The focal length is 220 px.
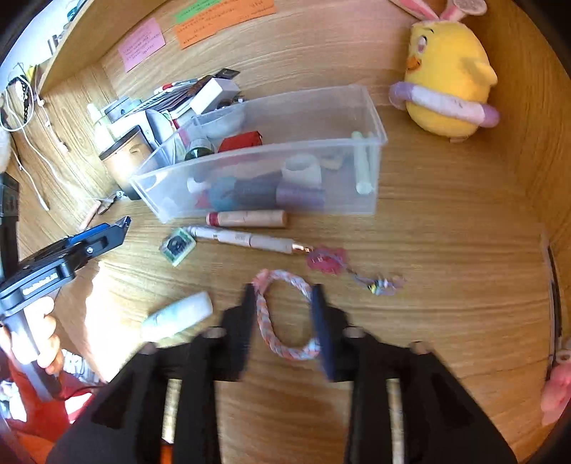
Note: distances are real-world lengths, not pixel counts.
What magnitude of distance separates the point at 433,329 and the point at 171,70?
1.927 ft

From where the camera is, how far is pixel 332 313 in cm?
9.1

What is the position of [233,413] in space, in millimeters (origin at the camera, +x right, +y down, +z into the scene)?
(-31, 114, 106)

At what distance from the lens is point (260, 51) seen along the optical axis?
0.291 m

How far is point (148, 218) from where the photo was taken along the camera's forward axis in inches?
11.21

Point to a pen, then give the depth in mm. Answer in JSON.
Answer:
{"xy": [246, 238], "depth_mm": 188}

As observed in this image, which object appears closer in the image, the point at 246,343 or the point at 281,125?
the point at 246,343

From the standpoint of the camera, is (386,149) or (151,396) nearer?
(151,396)

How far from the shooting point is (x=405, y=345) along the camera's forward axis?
0.108m

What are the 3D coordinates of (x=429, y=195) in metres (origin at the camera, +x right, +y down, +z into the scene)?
(0.141, -0.040, 0.174)

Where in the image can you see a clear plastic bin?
[257,150]

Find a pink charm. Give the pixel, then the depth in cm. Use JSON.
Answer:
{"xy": [327, 260], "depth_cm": 16.3}

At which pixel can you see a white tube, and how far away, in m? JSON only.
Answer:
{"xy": [178, 315], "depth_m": 0.150}

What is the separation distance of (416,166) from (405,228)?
0.097 meters

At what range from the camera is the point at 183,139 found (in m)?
0.275

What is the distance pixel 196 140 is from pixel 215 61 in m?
0.218

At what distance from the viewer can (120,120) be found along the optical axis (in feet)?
0.951

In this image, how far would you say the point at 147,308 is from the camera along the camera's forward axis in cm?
17.9

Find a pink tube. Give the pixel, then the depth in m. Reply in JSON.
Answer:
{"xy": [246, 218], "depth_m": 0.199}

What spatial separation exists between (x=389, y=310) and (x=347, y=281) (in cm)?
3.7

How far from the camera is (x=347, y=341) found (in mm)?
72

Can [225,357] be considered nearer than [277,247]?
Yes
